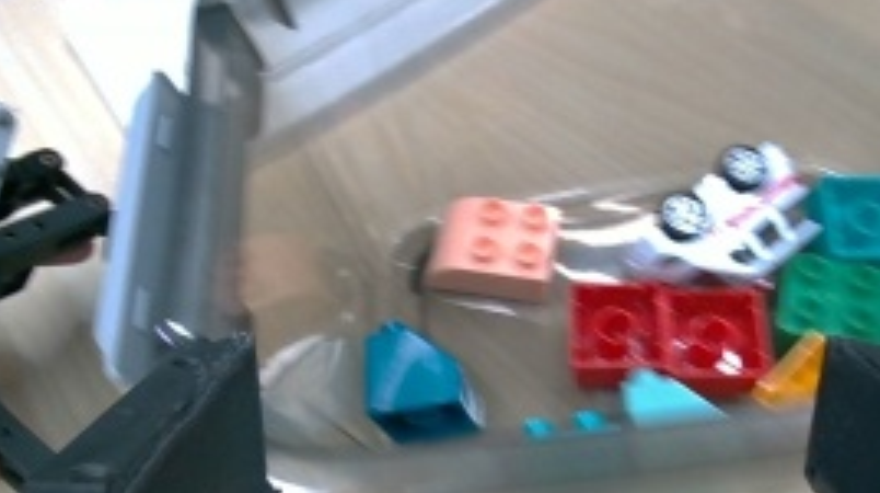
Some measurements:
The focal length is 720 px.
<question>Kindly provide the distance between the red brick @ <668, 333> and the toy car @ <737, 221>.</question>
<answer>4.3 centimetres</answer>
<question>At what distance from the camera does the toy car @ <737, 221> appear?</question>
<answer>23.6 centimetres</answer>
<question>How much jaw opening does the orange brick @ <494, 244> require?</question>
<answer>4.5 centimetres</answer>
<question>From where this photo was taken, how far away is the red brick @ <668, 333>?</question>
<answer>23.7 centimetres</answer>
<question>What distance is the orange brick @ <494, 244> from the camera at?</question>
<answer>26.6 centimetres</answer>
